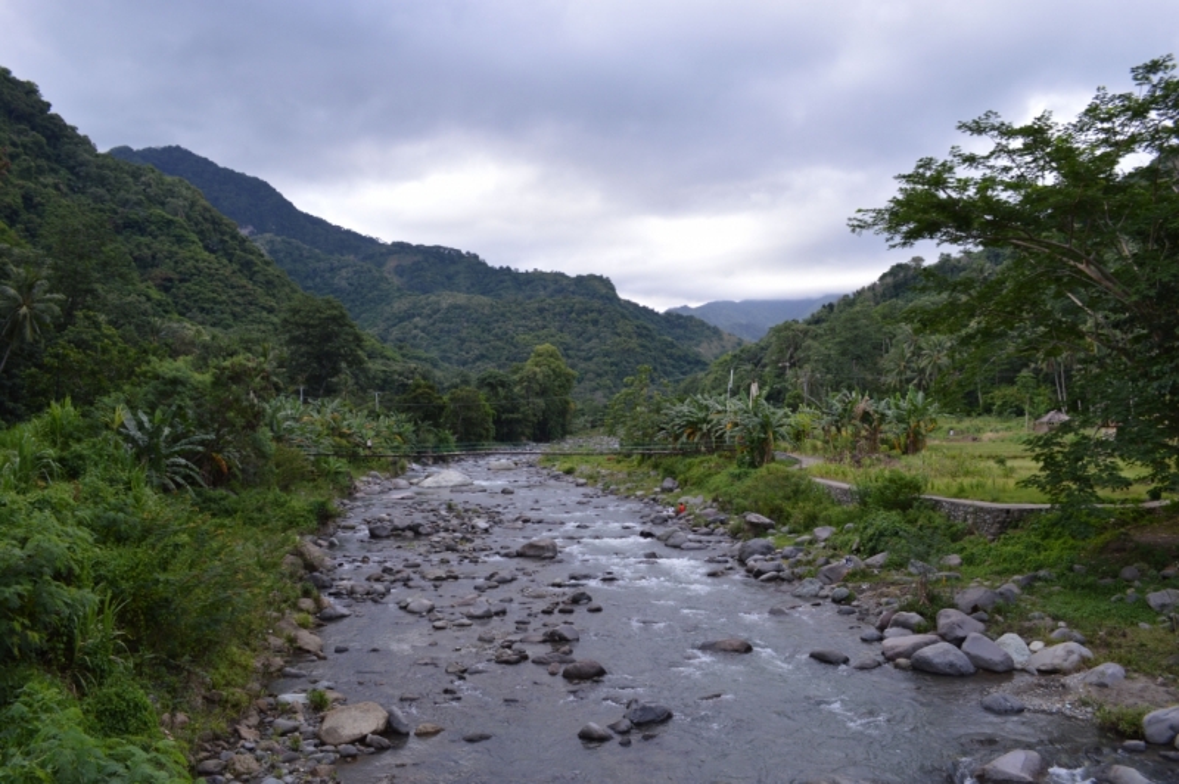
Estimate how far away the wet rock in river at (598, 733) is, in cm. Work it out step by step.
Endpoints: (582, 726), (611, 739)
Real span ~ 33.9 cm
Span in pixels = sqrt((611 - 582)**2 + (739 - 726)**2) = 32 px
Focal length ~ 740 px
Depth = focal length * real span / span in pixels = 740 * 33.9 / 32 = 783.9 cm
